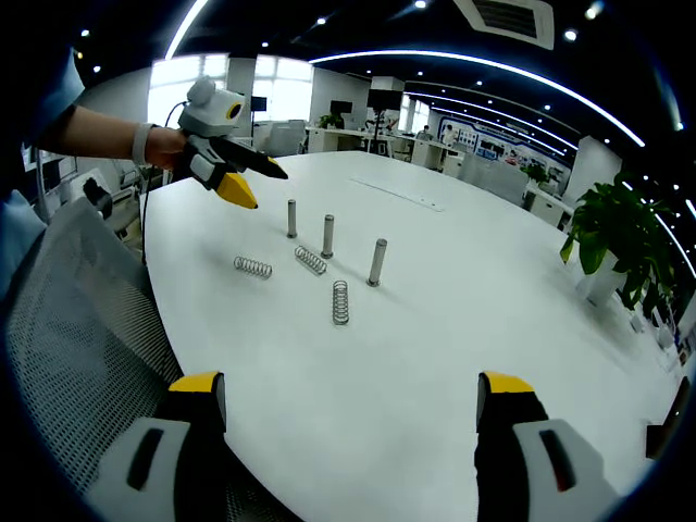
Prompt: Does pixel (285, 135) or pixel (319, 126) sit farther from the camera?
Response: pixel (319, 126)

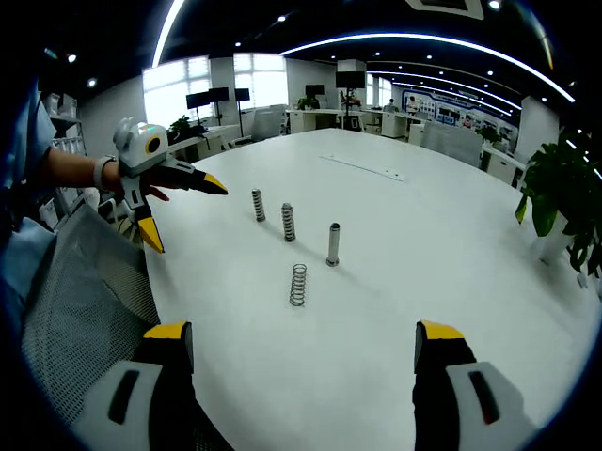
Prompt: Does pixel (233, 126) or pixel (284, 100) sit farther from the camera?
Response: pixel (284, 100)

